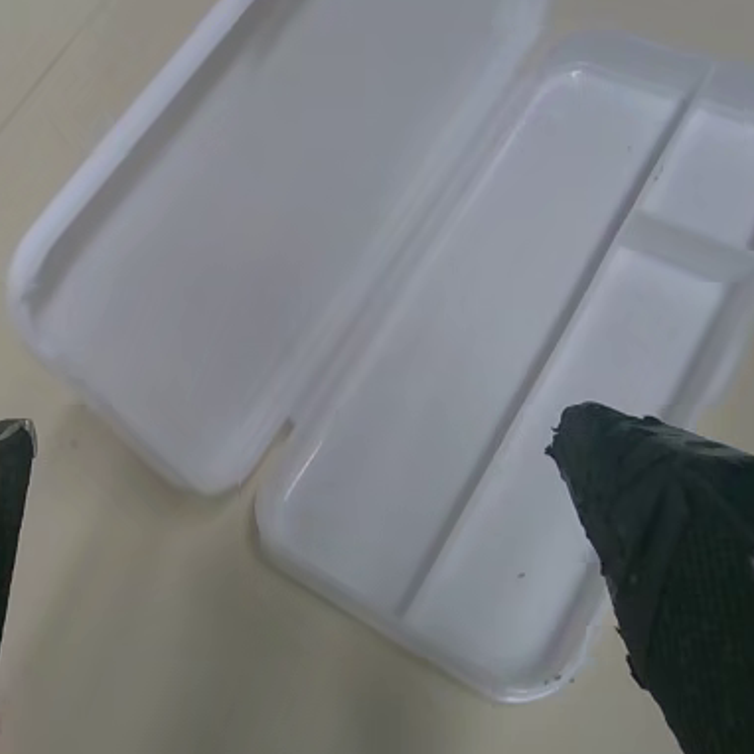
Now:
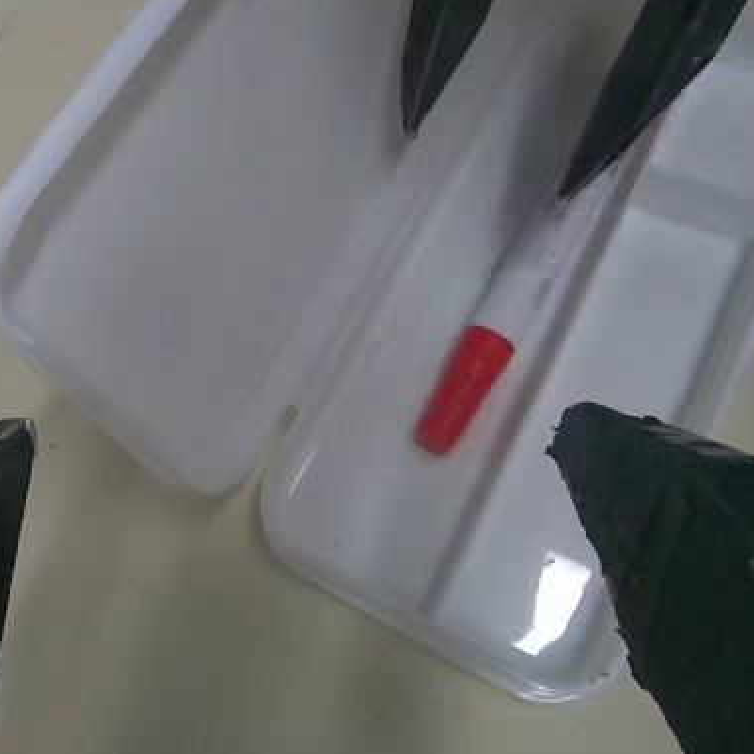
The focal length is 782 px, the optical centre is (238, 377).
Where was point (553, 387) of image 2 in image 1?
[537, 406]
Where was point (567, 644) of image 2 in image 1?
[530, 647]
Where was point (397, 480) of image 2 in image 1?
[385, 491]
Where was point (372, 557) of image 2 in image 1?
[357, 559]
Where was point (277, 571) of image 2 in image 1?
[270, 567]
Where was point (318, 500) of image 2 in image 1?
[312, 505]
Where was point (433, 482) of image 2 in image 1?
[417, 494]
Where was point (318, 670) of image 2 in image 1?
[302, 659]
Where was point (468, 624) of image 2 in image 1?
[441, 625]
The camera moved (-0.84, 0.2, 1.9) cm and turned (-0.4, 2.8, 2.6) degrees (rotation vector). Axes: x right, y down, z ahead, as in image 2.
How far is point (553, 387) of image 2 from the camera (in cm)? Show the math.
Match in image 1: (537, 406)
Lens distortion: small
Corrected for the turn = (537, 406) rotated by (0.4, -2.8, -2.6) degrees = (495, 388)
Disparity in x = 495 - 553 = -58 px
Pixels from centre = 495 - 238 = 257 px
Depth = (focal length · move right - pixels from centre · move ahead) / disparity = (782 · (-0.84) - 257 · 1.9) / (-58) = (-656.88 - 488.3) / (-58) = -1145.18 / (-58) = 19.7 cm
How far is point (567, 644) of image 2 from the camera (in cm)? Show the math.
Match in image 1: (530, 647)
Lens distortion: small
Corrected for the turn = (530, 647) rotated by (0.4, -2.8, -2.6) degrees = (498, 624)
Disparity in x = 498 - 567 = -69 px
Pixels from centre = 498 - 238 = 260 px
Depth = (focal length · move right - pixels from centre · move ahead) / disparity = (782 · (-0.84) - 260 · 1.9) / (-69) = (-656.88 - 494) / (-69) = -1150.88 / (-69) = 16.7 cm
